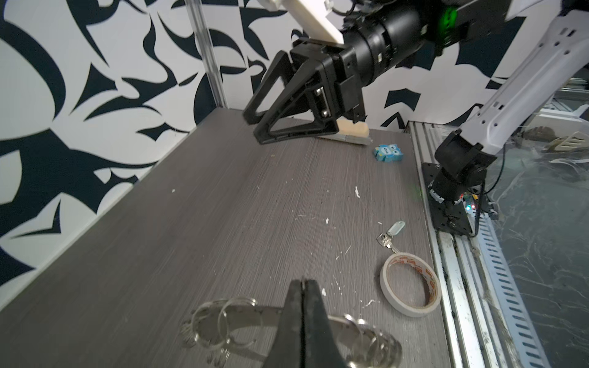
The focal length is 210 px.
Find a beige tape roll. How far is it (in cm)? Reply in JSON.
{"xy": [399, 258], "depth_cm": 37.6}
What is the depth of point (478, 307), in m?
0.335
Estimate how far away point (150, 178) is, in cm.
54.5
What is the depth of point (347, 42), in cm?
19.0
